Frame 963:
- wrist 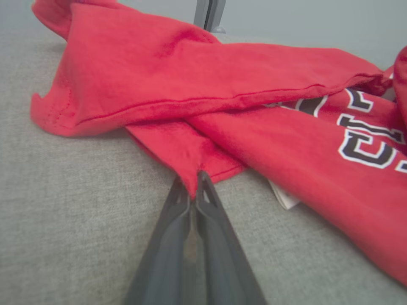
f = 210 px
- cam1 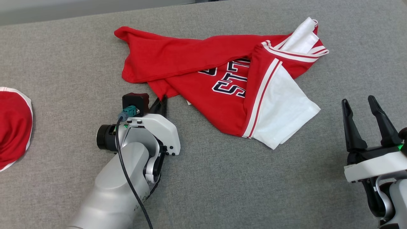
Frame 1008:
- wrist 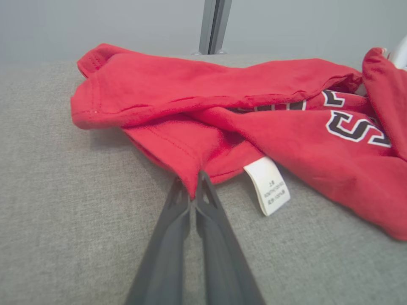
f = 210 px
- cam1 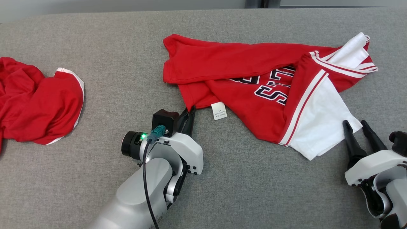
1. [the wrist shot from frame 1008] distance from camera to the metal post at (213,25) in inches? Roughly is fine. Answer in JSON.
{"answer_in": 22}
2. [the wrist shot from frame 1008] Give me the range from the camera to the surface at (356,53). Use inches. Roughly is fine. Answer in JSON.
{"answer_in": 30}
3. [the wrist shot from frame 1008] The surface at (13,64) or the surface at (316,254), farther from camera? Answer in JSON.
{"answer": "surface at (13,64)"}
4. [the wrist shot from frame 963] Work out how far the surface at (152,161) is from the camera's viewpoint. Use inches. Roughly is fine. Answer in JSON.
{"answer_in": 4}
